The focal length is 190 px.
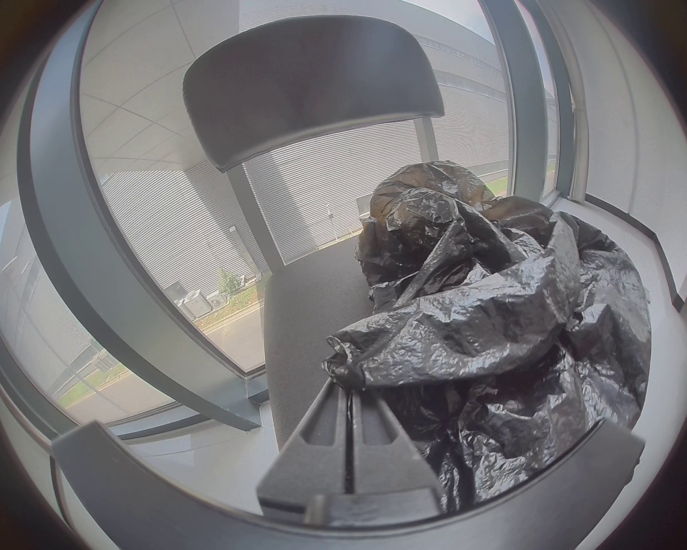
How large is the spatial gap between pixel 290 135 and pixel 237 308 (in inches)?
15.82

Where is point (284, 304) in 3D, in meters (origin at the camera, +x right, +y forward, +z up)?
(-0.066, 0.202, -0.033)

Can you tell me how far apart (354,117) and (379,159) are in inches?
5.32

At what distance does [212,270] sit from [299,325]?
0.321m

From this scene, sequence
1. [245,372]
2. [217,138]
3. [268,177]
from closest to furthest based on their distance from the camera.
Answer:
1. [217,138]
2. [268,177]
3. [245,372]

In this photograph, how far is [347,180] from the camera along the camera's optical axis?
1.412 feet

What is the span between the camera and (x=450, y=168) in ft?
0.583

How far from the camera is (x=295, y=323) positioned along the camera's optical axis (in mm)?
174

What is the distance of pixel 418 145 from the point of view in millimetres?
311

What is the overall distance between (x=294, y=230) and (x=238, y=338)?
373 millimetres

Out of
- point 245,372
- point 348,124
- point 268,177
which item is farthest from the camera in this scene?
point 245,372

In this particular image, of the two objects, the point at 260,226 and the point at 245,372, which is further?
the point at 245,372

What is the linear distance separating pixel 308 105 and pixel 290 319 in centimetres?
25.5

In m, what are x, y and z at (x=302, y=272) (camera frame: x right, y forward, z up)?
(-0.054, 0.245, 0.004)

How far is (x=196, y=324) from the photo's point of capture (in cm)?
39.7

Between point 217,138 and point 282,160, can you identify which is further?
point 282,160

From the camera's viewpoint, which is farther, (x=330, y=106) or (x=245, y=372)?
(x=245, y=372)

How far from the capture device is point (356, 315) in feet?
0.524

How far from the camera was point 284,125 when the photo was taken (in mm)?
183

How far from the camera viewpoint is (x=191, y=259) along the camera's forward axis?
33.1 centimetres

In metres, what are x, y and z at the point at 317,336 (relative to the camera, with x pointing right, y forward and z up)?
(-0.022, 0.153, -0.052)

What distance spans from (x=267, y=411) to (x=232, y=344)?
249 mm

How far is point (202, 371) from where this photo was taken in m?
0.340
